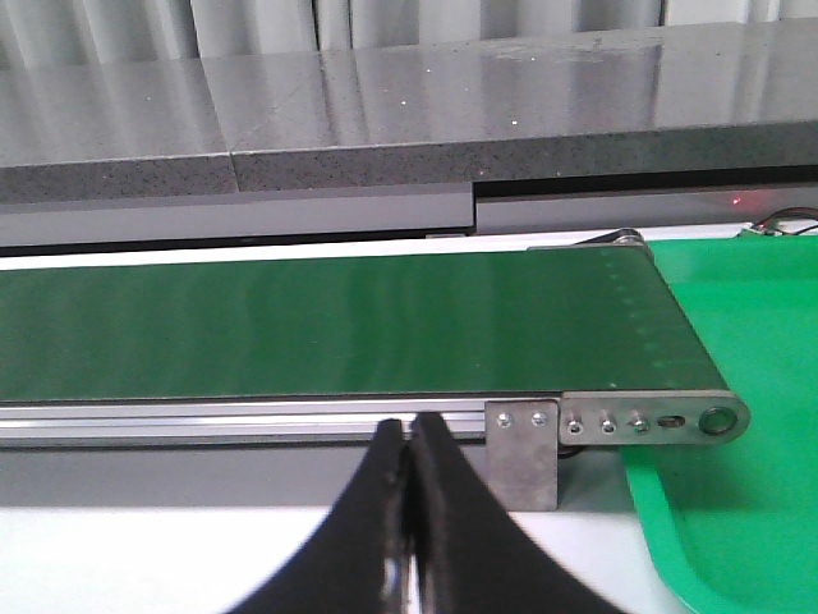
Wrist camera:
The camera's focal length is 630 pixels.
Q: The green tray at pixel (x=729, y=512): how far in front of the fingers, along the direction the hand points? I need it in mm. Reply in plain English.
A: In the pointing direction, the distance still to close between the jaws and the green tray at pixel (x=729, y=512) is 153 millimetres.
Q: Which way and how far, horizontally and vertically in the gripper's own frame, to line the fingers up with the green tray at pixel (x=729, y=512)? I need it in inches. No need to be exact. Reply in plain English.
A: The sideways and vertical offset from the gripper's axis to the green tray at pixel (x=729, y=512) is 6 inches to the right and 5 inches down.
